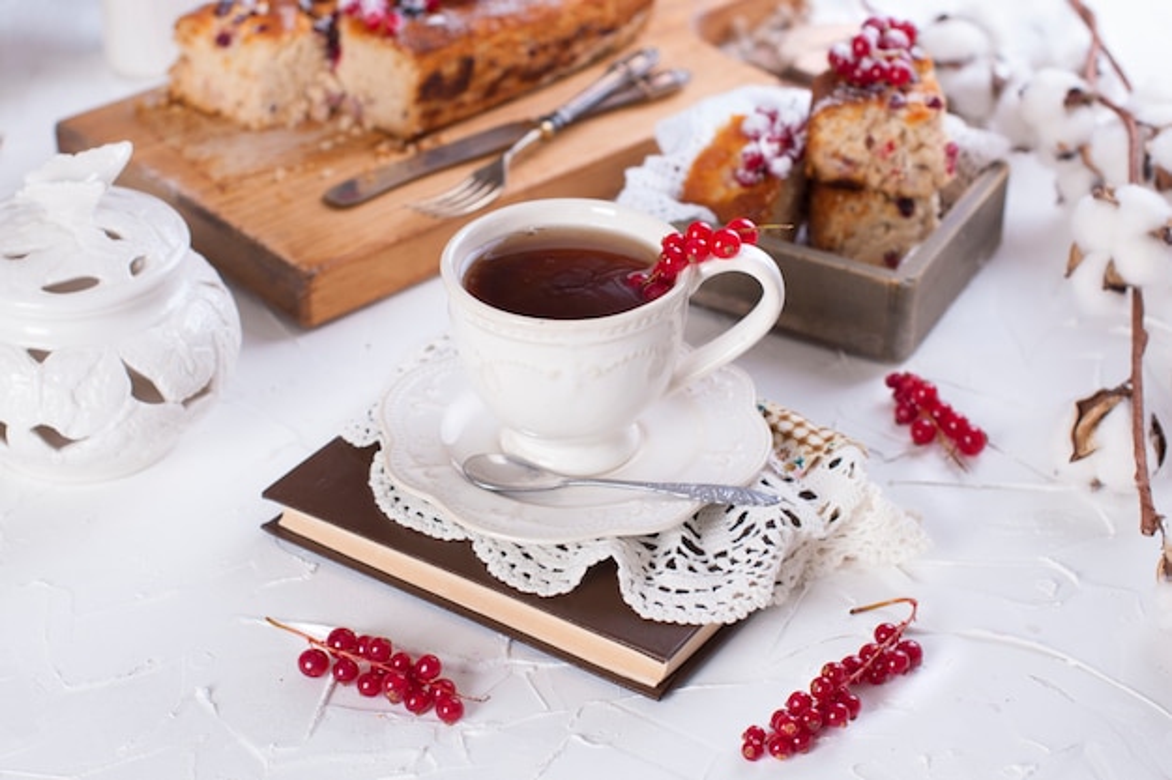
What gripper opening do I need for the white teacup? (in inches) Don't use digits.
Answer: four inches
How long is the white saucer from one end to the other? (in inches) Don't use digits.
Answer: six inches
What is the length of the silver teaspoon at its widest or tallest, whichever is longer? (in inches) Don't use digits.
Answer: five inches
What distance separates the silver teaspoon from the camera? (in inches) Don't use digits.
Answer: thirty-five inches
